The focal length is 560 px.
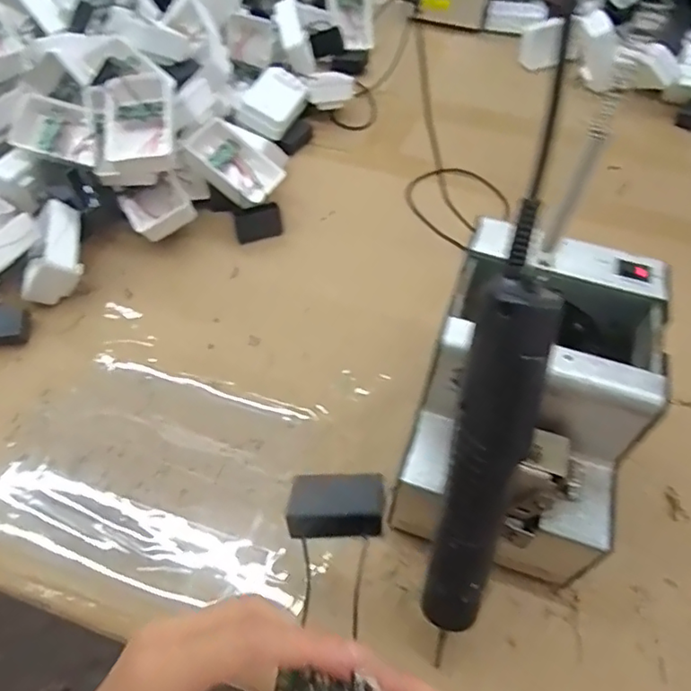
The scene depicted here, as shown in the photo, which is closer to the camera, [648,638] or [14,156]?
[648,638]

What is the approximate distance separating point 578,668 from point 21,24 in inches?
30.10

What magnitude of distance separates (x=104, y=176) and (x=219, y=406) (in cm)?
24.1

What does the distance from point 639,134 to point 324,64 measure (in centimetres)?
42.1

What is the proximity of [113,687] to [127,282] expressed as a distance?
1.197 feet

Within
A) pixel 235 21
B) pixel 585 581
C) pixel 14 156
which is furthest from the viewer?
pixel 235 21

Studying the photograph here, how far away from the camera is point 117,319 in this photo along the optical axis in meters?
0.495

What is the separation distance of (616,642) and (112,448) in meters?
0.371

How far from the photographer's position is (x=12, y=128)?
54.6 cm

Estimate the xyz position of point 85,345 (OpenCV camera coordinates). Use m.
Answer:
(-0.221, 0.000, 0.477)

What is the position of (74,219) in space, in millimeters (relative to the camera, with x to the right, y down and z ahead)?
(-249, -116, 514)

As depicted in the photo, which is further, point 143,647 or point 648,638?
point 648,638

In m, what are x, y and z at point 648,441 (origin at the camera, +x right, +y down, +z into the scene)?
(0.236, 0.075, 0.438)

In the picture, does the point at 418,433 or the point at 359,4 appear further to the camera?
the point at 359,4

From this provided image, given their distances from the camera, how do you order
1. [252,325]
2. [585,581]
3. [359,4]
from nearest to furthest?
1. [585,581]
2. [252,325]
3. [359,4]

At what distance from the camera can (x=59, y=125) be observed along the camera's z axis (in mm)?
551

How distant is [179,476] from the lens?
0.410 meters

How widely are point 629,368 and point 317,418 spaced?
0.231 meters

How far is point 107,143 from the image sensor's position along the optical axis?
504mm

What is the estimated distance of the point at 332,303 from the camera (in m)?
0.534

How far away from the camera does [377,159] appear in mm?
657

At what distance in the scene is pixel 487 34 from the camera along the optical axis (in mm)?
824

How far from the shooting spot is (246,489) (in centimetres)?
41.2
